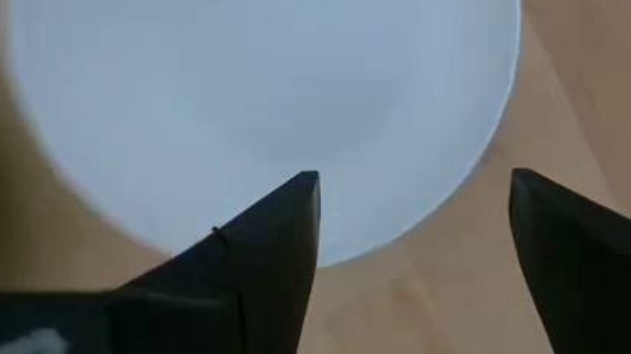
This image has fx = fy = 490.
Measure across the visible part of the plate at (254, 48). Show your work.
Actual size ≈ 15.5 cm
Endpoints: (6, 48), (517, 48)
Size in the image = 517 − 6 = 511 px
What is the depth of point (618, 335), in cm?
6.7
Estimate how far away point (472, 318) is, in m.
0.216
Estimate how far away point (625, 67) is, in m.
0.209
